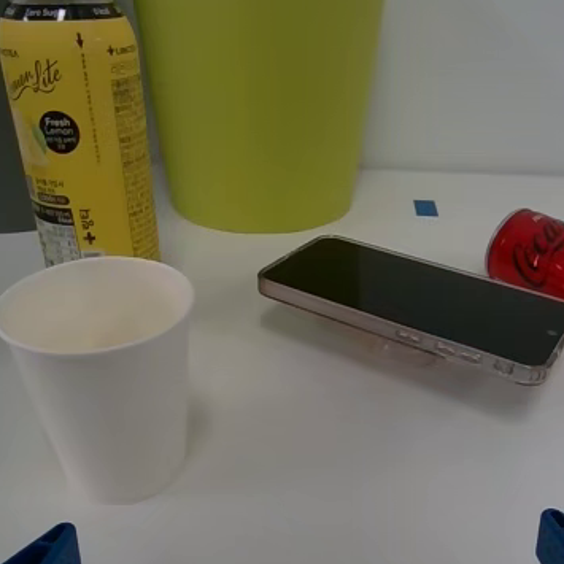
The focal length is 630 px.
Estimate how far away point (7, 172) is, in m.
0.444
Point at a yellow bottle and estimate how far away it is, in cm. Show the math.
Pixel: (77, 97)
Edges: (7, 89), (141, 72)
Apparent size = √((141 − 7)² + (89 − 72)²) = 135 px
Physical size ≈ 6.2 cm
Depth = focal length × physical size / apparent size = 630 × 6.2 / 135 = 28.9 cm
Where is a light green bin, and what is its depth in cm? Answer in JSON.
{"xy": [258, 53], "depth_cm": 40.8}
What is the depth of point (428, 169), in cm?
63.5
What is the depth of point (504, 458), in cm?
28.7
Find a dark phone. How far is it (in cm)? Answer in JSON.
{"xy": [420, 304], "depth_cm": 32.4}
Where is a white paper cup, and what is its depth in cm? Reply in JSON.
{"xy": [99, 369], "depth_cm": 20.6}
